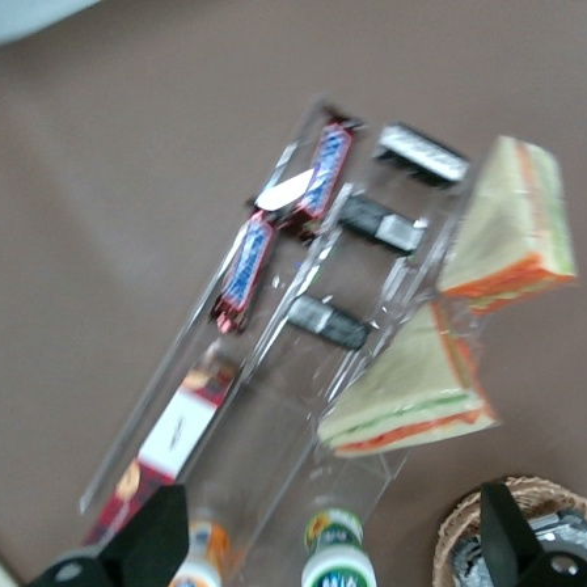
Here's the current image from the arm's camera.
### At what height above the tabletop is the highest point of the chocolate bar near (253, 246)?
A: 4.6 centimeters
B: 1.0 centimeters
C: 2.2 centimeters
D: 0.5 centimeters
A

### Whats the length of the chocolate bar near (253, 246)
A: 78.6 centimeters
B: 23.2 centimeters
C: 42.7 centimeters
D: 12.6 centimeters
D

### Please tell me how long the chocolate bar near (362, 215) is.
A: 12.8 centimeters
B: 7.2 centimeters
B

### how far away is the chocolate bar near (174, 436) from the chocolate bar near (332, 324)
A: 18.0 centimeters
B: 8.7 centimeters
A

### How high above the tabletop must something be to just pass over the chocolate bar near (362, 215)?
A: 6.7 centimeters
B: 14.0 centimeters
B

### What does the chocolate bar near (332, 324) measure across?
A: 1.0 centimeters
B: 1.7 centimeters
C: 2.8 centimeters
C

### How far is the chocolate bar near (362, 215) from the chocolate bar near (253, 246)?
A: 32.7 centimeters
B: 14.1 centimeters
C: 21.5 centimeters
B

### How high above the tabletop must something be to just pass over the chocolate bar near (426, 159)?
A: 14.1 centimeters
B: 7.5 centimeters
A

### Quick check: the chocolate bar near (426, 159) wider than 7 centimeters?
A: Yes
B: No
B

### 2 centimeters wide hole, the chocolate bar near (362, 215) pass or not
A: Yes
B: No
B

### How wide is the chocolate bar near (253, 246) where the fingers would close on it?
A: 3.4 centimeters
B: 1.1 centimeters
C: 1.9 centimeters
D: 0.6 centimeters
A

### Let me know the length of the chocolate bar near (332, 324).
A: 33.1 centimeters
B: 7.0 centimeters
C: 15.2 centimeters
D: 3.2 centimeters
B

